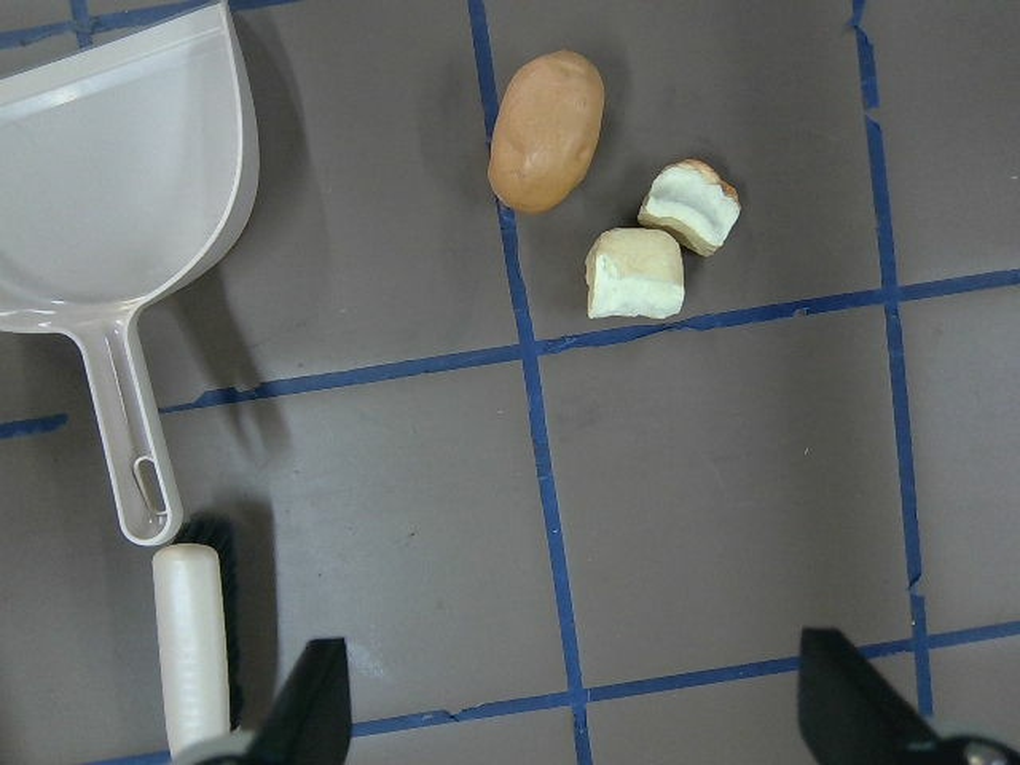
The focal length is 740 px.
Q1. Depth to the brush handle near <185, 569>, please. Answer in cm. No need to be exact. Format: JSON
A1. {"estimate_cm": 43}

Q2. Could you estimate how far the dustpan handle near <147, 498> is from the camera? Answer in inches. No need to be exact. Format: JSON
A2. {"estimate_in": 16}

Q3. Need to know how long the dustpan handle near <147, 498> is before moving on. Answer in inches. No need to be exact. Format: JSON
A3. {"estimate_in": 5}

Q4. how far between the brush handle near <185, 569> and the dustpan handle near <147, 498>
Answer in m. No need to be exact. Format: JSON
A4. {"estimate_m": 0.06}

